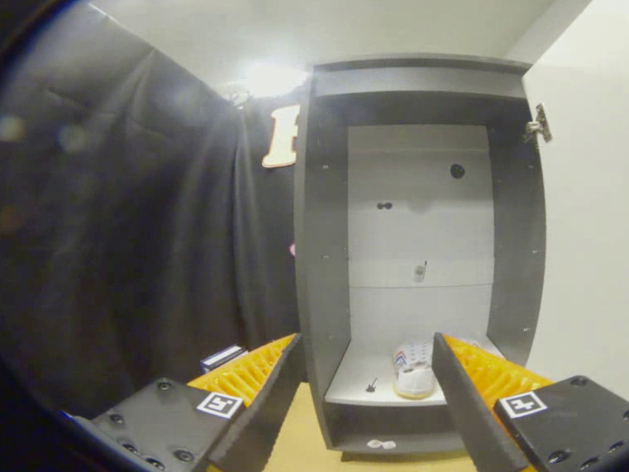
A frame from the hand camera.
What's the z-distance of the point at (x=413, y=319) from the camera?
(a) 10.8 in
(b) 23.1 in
b
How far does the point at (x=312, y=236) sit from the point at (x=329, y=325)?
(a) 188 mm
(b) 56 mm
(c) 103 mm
a
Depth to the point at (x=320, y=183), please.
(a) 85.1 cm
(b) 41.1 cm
b
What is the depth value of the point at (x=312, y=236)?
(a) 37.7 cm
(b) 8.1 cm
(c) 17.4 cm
a
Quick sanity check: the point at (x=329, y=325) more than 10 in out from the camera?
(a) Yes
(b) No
a
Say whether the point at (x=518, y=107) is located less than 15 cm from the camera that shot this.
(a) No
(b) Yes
a
